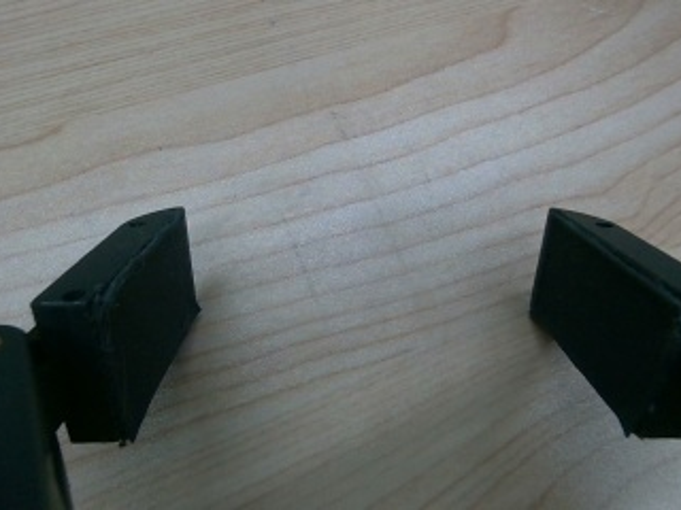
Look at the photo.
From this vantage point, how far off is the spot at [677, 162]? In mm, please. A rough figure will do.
about 128 millimetres
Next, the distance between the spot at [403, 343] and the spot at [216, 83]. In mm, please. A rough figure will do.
about 91 millimetres
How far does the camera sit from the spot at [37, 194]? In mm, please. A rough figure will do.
about 117 millimetres
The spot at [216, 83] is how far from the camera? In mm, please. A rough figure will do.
about 134 millimetres
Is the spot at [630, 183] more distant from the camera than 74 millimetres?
yes
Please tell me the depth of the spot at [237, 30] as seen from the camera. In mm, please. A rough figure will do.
about 142 millimetres
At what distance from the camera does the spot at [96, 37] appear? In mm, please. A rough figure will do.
about 139 millimetres
